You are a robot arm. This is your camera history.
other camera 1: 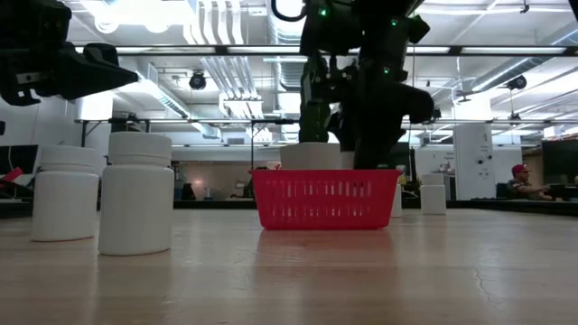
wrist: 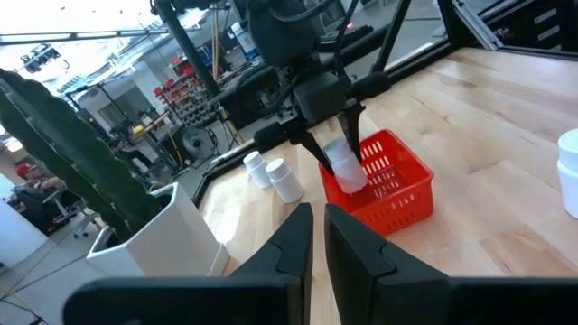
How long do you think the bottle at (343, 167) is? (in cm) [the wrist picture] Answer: 7.8
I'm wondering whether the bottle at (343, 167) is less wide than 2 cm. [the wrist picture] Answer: No.
